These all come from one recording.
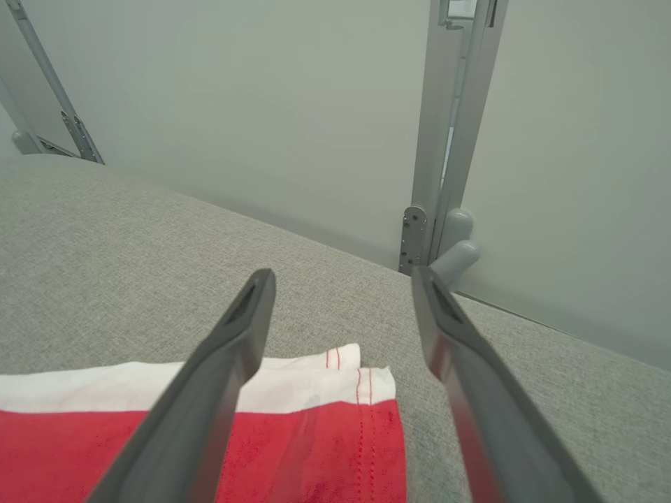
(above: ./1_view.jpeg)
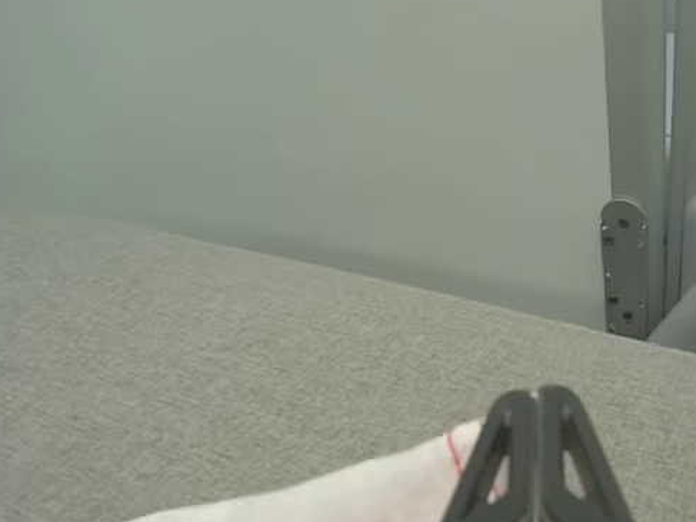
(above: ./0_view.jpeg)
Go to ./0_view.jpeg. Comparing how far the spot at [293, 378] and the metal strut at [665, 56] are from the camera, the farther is the metal strut at [665, 56].
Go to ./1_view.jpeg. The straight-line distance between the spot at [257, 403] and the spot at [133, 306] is 5 inches.
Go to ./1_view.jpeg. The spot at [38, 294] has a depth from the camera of 9 inches.
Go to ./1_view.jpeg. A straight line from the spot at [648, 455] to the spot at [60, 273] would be 15 inches long.
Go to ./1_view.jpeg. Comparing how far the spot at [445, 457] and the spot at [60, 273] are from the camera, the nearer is the spot at [445, 457].
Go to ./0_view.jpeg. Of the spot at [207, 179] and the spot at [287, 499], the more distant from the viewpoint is the spot at [207, 179].
